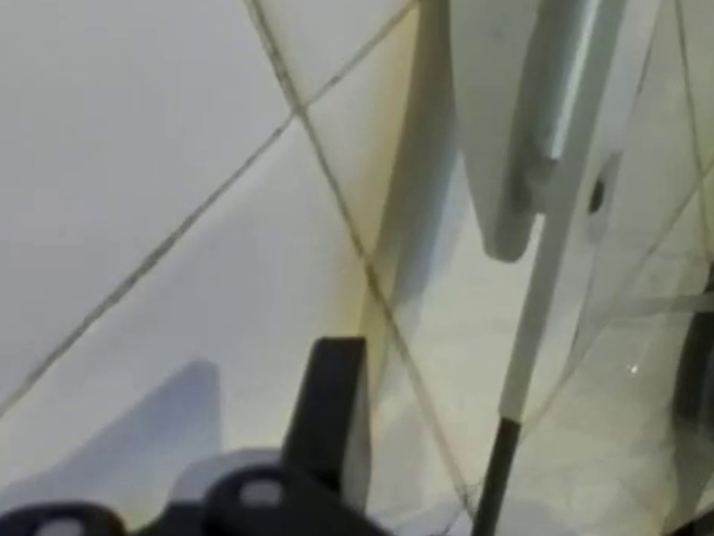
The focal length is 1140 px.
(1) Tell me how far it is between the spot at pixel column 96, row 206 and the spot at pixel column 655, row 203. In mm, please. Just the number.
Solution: 170
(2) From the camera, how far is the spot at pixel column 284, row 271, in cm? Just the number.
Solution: 18.2
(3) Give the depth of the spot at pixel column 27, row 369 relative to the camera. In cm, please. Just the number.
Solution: 14.9
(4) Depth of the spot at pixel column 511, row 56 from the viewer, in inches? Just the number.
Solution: 7.3
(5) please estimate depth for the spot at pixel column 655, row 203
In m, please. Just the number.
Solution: 0.281
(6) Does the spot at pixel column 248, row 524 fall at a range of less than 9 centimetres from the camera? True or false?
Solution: false
